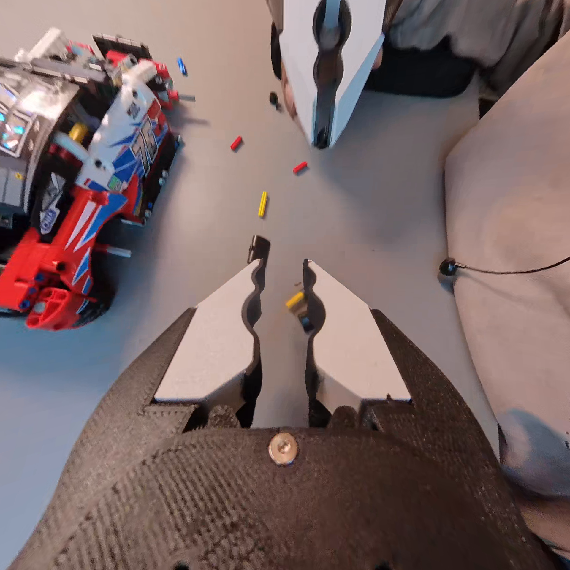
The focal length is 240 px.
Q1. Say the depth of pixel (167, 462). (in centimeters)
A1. 4.8 centimeters

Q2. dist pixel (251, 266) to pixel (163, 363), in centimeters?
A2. 6.3 centimeters

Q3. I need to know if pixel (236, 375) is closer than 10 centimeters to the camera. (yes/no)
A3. yes

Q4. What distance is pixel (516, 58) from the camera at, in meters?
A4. 0.272 meters

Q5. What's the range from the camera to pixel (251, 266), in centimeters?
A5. 12.2 centimeters

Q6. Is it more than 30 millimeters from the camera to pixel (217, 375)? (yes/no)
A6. yes

